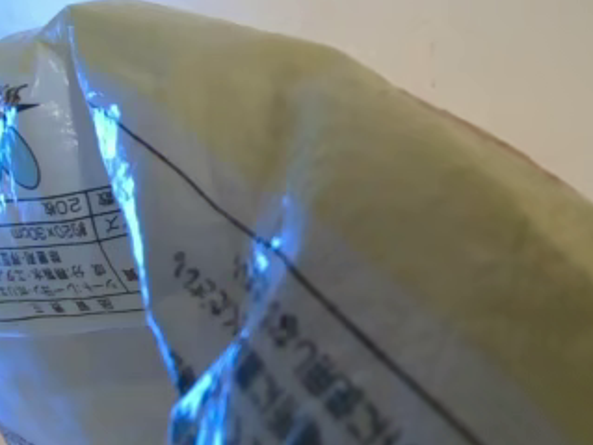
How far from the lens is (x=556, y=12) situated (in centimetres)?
17.1

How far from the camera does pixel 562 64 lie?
17.9 cm

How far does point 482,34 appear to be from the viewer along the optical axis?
17.7cm

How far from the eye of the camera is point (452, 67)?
18.4 cm

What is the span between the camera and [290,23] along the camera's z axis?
0.599ft

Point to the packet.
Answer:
(406, 304)

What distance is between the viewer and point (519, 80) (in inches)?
7.25

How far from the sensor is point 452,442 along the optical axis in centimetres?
5.1

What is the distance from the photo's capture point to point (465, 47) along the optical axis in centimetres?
18.0
